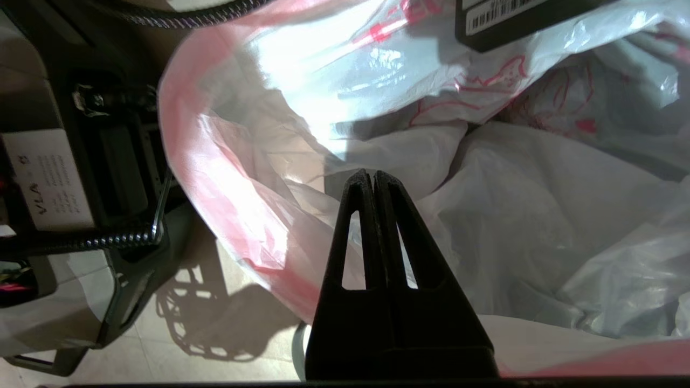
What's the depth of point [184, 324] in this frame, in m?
I'd say 0.715m.
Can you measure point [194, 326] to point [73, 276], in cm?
Best guess: 38.3cm.
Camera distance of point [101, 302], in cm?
Estimated at 37.2cm.
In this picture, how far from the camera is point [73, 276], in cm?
About 36.8cm.
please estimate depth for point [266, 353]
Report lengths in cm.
Close to 66.0cm.
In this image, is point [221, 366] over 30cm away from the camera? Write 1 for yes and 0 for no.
1
